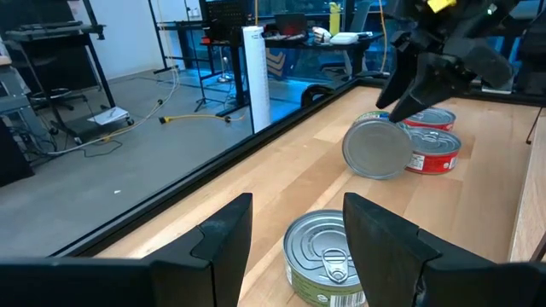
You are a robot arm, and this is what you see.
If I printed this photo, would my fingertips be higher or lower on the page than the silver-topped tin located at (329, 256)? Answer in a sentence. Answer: In the photo, the fingertips appear higher than the silver-topped tin located at (329, 256).
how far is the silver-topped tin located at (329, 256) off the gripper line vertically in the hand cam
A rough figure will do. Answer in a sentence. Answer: I'd say 4 in down.
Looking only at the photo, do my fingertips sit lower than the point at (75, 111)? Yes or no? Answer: Yes.
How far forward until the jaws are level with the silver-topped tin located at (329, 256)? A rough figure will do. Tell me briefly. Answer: About 4 in.
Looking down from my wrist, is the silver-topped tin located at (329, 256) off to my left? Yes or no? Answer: no
